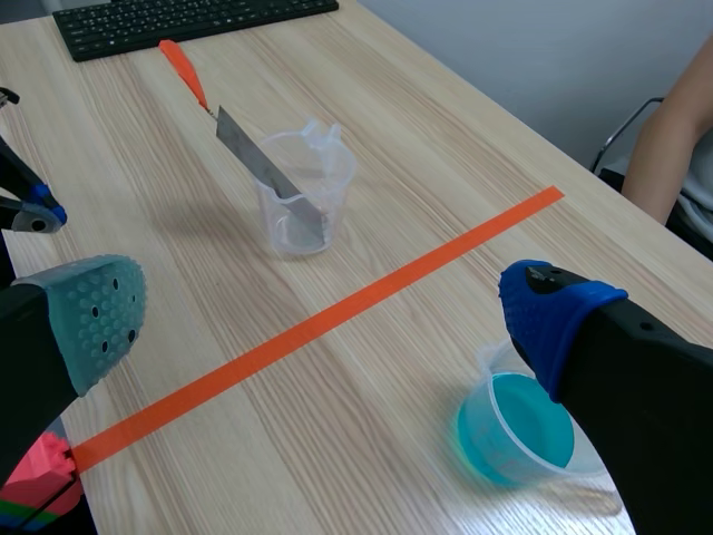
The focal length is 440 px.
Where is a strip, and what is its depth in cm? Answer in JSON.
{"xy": [214, 383], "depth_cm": 34.5}
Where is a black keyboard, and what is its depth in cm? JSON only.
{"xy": [103, 30], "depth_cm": 60.3}
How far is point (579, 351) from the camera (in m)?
0.09
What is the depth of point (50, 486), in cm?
29.0
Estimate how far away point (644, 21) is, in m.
0.79
